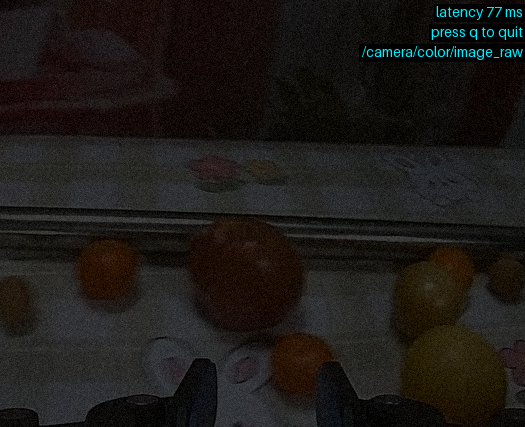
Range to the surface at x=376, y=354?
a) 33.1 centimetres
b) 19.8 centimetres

a)

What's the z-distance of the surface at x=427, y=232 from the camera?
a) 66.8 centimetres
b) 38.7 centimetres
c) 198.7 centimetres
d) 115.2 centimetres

b)

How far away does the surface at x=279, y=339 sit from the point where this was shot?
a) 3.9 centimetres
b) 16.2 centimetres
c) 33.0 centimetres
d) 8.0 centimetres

c)

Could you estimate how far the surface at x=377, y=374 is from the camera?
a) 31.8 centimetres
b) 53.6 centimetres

a)

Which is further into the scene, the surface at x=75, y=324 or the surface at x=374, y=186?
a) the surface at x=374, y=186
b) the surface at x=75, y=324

a)

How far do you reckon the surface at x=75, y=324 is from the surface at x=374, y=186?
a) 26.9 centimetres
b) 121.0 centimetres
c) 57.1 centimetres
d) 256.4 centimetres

a)

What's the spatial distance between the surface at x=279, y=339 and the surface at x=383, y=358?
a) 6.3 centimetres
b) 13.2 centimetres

a)

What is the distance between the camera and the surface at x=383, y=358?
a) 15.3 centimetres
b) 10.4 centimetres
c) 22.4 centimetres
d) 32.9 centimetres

d)

